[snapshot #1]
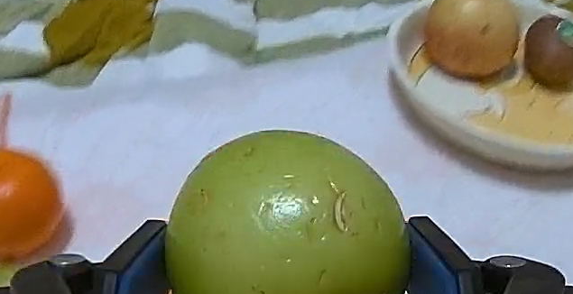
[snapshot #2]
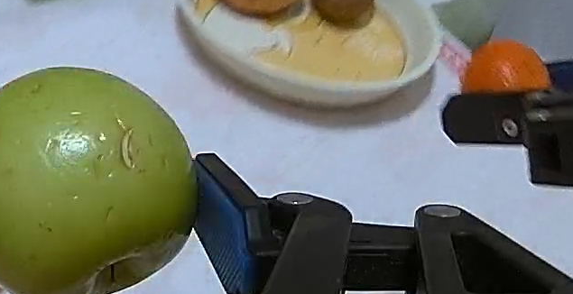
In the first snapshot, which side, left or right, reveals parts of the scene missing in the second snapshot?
left

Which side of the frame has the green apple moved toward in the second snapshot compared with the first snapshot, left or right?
left

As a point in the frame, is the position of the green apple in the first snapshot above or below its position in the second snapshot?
below

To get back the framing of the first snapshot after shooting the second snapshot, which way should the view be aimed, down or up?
up

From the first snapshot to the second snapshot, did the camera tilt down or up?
down

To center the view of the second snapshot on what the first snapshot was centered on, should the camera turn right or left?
left

